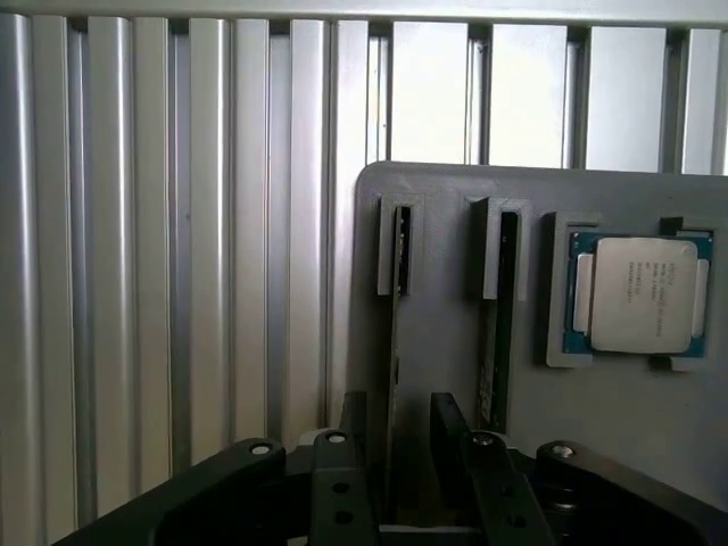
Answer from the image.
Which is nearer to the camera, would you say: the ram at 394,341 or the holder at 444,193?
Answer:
ram
